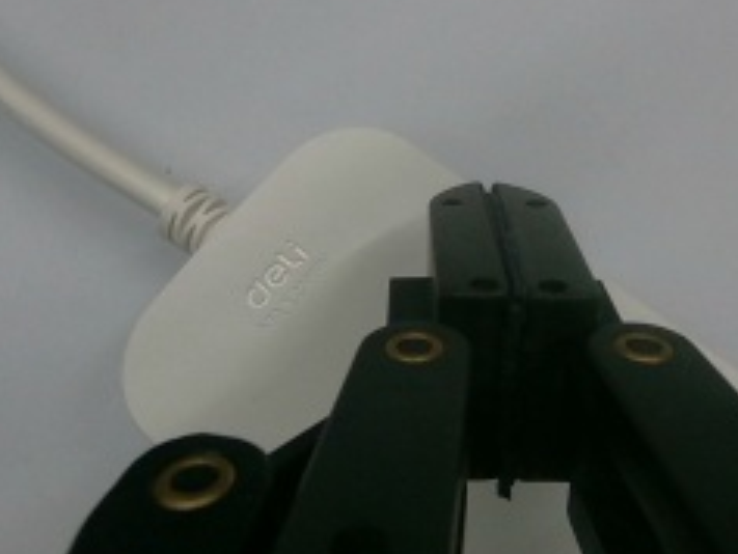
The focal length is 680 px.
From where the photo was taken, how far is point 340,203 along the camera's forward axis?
0.399ft

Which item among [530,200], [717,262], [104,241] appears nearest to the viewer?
[530,200]

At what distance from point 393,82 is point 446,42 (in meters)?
0.02

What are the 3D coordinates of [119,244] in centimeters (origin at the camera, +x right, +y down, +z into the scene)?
(-5.6, -0.7, 16.1)

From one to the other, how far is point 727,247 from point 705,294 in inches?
0.49

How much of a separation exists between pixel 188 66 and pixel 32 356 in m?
0.08

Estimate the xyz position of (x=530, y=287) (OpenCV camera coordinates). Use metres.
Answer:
(0.021, 0.001, 0.084)

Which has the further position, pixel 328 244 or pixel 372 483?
pixel 328 244

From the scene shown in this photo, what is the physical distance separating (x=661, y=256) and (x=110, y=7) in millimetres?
153

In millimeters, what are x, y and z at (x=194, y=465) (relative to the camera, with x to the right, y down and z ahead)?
(-16, 18, 66)

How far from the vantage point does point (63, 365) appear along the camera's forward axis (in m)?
0.15

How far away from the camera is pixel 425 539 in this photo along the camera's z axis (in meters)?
0.05

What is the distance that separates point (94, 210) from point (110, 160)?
2.5 cm

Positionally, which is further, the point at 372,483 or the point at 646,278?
the point at 646,278

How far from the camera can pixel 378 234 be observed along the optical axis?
0.390 feet

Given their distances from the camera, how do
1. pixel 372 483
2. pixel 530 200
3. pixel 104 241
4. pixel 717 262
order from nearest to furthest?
1. pixel 372 483
2. pixel 530 200
3. pixel 717 262
4. pixel 104 241

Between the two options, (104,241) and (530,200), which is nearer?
(530,200)

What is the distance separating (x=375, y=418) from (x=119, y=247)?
112 mm

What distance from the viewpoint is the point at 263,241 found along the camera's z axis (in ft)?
0.40

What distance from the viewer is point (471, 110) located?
6.36 inches

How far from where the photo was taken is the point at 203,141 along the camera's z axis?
168 millimetres

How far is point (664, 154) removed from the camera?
15.1 centimetres

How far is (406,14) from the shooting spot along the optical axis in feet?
0.57
